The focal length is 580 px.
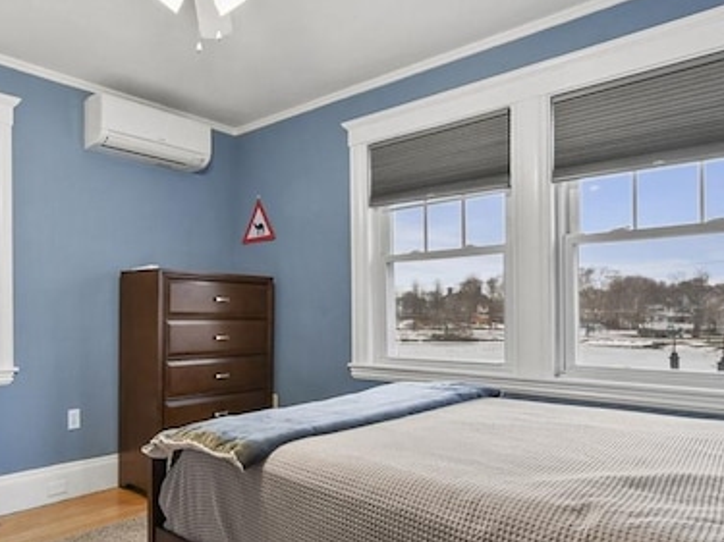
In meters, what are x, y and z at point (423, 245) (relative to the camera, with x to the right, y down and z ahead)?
(0.33, -0.13, 3.50)

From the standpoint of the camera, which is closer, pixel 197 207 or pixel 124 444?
pixel 124 444

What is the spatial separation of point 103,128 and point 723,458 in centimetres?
312

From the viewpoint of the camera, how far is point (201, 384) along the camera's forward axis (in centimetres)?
329

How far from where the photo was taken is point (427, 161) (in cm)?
336

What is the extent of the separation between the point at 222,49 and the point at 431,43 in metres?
1.06

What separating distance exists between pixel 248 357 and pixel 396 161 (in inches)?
59.3

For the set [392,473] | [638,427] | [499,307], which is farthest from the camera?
[499,307]

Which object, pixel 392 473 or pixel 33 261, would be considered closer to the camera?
pixel 392 473

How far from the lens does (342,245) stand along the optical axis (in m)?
3.63

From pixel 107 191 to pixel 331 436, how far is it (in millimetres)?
2409

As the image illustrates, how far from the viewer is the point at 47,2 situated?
8.01 feet

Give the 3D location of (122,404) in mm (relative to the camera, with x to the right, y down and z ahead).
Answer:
(-1451, 809, 3270)

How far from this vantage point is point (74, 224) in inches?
124

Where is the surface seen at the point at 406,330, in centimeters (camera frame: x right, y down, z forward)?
(25, 37, 353)

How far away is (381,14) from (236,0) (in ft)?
3.05

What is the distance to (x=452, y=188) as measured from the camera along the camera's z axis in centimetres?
327

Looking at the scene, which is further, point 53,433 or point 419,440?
point 53,433

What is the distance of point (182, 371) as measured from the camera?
3.18 metres

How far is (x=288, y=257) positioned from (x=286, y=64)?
1.22 meters

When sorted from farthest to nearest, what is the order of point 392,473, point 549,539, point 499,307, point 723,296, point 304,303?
point 304,303, point 499,307, point 723,296, point 392,473, point 549,539

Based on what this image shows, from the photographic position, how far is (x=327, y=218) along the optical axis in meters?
3.72

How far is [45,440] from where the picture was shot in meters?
2.90
